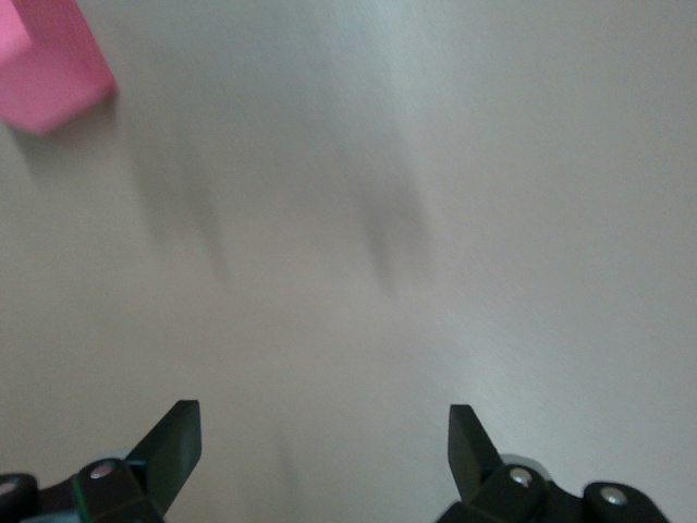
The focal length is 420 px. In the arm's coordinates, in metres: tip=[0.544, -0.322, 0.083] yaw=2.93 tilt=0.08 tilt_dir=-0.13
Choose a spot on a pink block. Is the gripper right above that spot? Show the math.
Pink block: pixel (54, 70)
Where the gripper would land: (346, 355)
Gap right in the image ≈ -0.142 m
Gap up in the image ≈ 0.159 m
Image right, in the arm's axes = (cos(yaw), sin(yaw)) = (cos(2.93), sin(2.93)) = (-0.978, 0.210)
Image up, in the arm's axes = (-sin(yaw), cos(yaw)) = (-0.210, -0.978)
Move = gap right × image right + gap up × image up = -0.142 × (-0.978, 0.210) + 0.159 × (-0.210, -0.978) = (0.105, -0.185) m
Goal = tip + move = (0.544, -0.322) + (0.105, -0.185) = (0.649, -0.507) m
Length of the move = √(0.105² + (-0.185)²) = 0.213 m
Lined up (within 0.02 m)? 0.213 ≥ 0.02, so no
